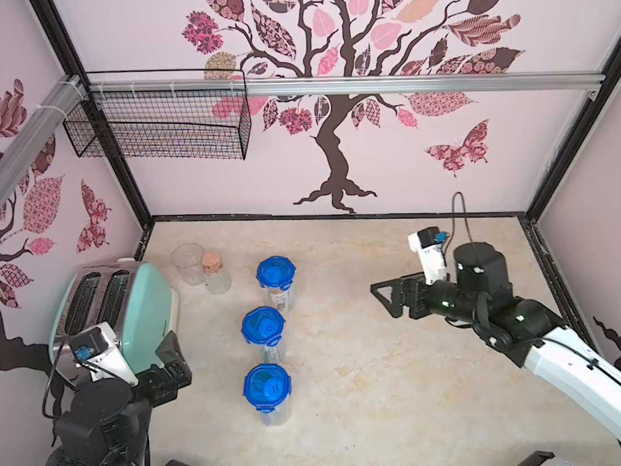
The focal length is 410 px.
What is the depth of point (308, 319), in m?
1.021
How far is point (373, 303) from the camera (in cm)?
105.6
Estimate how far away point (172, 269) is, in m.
1.029
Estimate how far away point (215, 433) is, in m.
0.853
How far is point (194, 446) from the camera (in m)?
0.832
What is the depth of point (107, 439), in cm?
42.4
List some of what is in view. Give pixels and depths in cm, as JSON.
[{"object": "clear glass tumbler", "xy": [188, 258], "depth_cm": 108.8}, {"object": "far blue lid container", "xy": [277, 274], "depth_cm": 92.7}, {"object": "small bottle cork lid", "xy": [212, 263], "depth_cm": 99.3}]
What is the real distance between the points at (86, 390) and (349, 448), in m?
0.555
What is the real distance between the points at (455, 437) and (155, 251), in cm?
90.0
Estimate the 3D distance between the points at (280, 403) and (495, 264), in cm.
44.4
